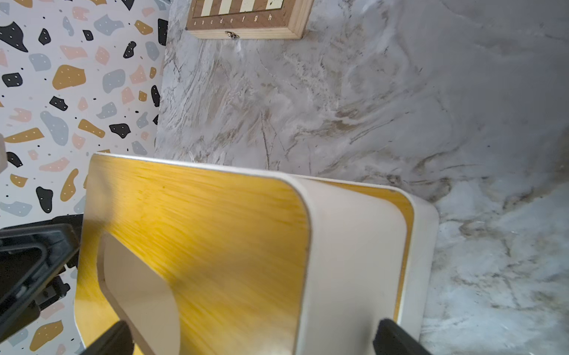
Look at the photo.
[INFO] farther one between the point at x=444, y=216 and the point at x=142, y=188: The point at x=444, y=216
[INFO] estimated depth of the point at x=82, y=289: 16.1 centimetres
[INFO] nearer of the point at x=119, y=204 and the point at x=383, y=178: The point at x=119, y=204
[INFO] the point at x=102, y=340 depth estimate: 7.2 centimetres
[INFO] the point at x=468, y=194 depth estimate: 20.0 centimetres
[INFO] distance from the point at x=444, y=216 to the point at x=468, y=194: 2.1 centimetres
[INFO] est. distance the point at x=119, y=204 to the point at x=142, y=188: 3.1 centimetres
